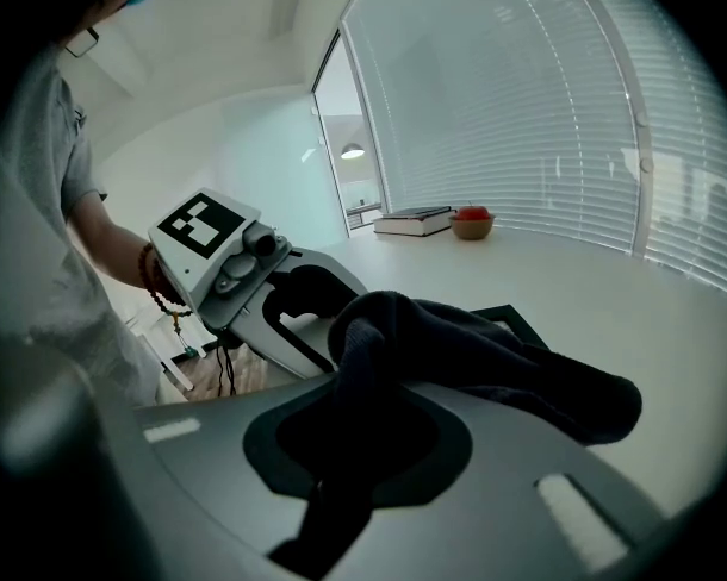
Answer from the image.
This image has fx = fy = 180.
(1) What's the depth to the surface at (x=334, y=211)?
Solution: That's 169.5 centimetres.
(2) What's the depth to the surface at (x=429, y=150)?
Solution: That's 58.5 centimetres.
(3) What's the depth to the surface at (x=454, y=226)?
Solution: That's 37.9 centimetres.
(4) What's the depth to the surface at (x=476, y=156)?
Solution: That's 44.2 centimetres.
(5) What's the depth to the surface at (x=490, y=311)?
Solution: That's 14.9 centimetres.
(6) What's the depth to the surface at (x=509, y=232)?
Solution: That's 39.3 centimetres.
